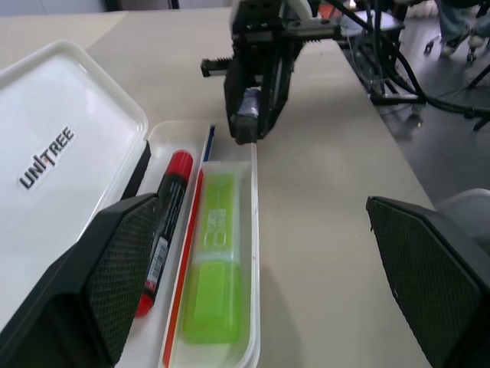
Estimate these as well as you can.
The distance between the lens and the red marker at x=172, y=188 is 197 mm.
To grasp the green marker at x=213, y=290, the gripper must open about 25 mm.
The straight-line distance between the red marker at x=172, y=188 and the green marker at x=213, y=290 is 77 mm.
